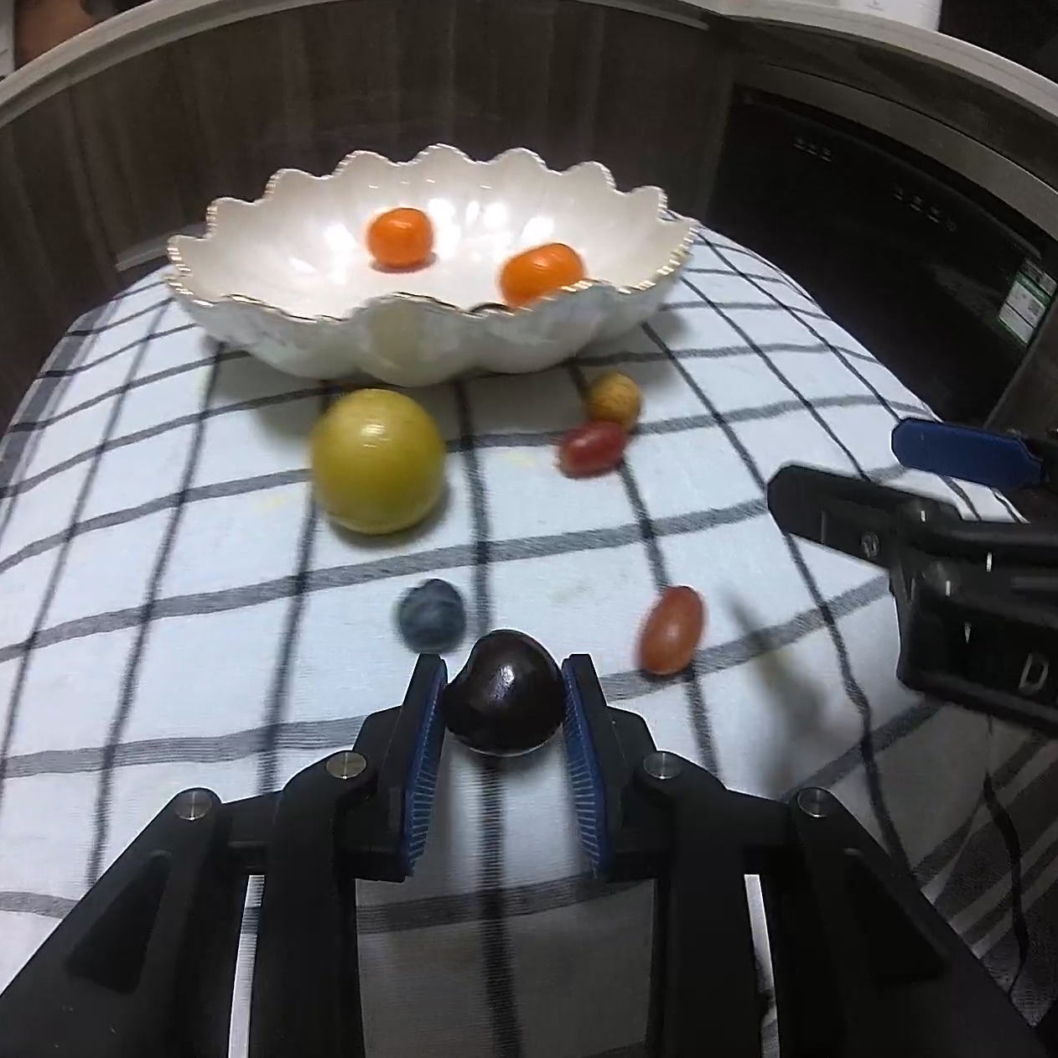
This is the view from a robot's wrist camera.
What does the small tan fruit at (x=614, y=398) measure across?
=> Just about 2.3cm.
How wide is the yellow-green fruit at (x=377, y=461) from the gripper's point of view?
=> Something like 4.5cm.
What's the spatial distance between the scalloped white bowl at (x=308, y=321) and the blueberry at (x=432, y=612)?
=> Around 10.8cm.
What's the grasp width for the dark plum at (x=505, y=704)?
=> That'd be about 2.6cm.
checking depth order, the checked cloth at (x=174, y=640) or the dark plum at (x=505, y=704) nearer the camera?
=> Going with the dark plum.
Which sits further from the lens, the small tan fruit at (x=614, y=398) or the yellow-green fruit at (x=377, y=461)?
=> Probably the small tan fruit.
